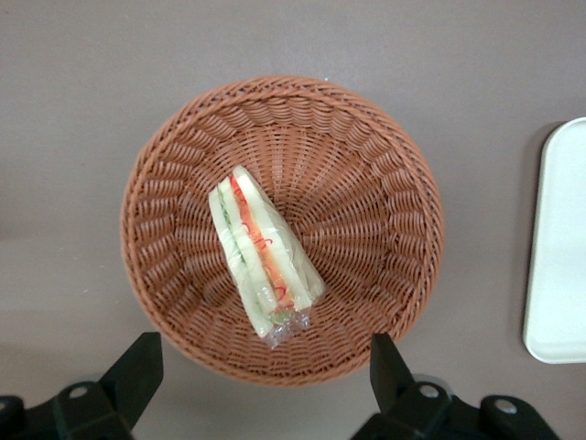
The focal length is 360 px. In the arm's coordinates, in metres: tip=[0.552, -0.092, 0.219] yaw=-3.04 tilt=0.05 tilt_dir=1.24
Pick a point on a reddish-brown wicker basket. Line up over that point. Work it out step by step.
Reddish-brown wicker basket: at (384, 183)
Where the gripper would land: (281, 265)
Gap right in the picture ~ 0.096 m
Gap up in the picture ~ 0.052 m
Picture right, in the arm's axes = (cos(yaw), sin(yaw)) = (cos(-3.04), sin(-3.04)) = (-0.995, -0.101)
Picture up, in the arm's axes = (-sin(yaw), cos(yaw)) = (0.101, -0.995)
Move = gap right * picture right + gap up * picture up = 0.096 * (-0.995, -0.101) + 0.052 * (0.101, -0.995) = (-0.090, -0.061) m
Goal = tip + move = (0.552, -0.092) + (-0.090, -0.061) = (0.462, -0.153) m
Length of the move = sqrt((-0.090)**2 + (-0.061)**2) = 0.109 m
Lined up before the move (within 0.02 m)? 0.109 >= 0.02, so no
